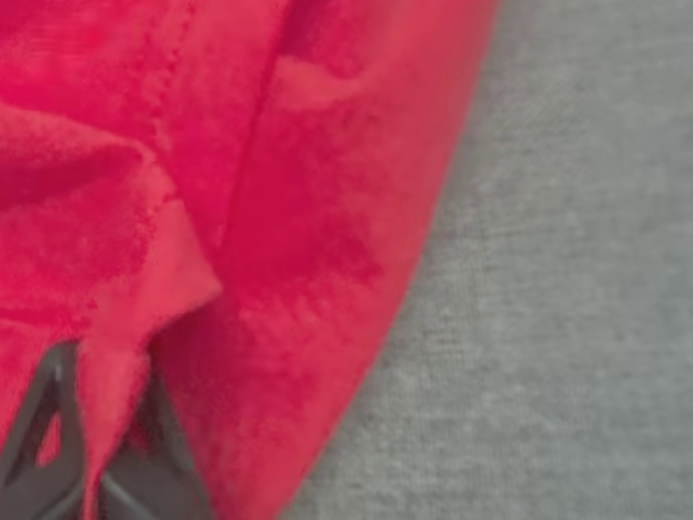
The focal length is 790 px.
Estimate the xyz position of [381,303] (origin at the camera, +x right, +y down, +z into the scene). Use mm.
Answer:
(4, 5, 105)

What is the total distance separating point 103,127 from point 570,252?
0.060 m

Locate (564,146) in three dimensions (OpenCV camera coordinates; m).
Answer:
(0.024, -0.013, 0.107)

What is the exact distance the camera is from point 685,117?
0.351ft

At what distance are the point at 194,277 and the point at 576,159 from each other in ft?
0.152

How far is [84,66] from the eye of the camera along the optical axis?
0.112 meters

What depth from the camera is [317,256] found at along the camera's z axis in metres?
0.105

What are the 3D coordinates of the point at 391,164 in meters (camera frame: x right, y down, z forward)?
(0.005, -0.012, 0.107)

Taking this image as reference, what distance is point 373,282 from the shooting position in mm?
105

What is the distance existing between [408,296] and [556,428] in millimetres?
21

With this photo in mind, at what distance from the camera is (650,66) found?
110mm

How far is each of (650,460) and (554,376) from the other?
0.039ft

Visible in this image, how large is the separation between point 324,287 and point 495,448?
0.088 feet

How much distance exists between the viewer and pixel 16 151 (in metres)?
0.103

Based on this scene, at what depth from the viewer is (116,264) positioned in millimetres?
104

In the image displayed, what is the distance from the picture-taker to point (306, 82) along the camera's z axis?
0.358 feet

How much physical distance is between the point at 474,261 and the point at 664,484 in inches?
1.17

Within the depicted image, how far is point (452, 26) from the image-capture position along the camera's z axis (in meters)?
0.112
